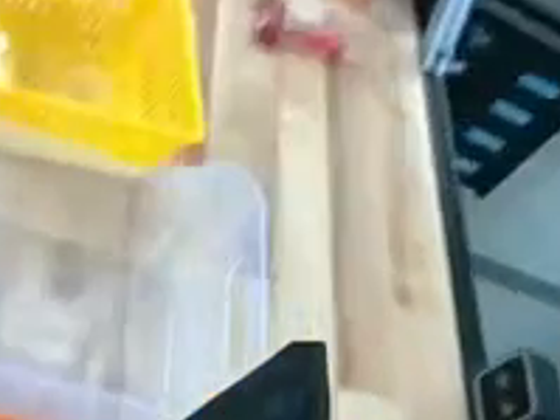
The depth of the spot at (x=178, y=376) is 46.1 cm.
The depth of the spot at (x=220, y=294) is 50.4 cm.
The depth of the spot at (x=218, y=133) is 57.8 cm.
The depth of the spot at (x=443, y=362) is 56.1 cm.
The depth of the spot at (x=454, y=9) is 74.8 cm.
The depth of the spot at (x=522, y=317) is 201.7 cm.
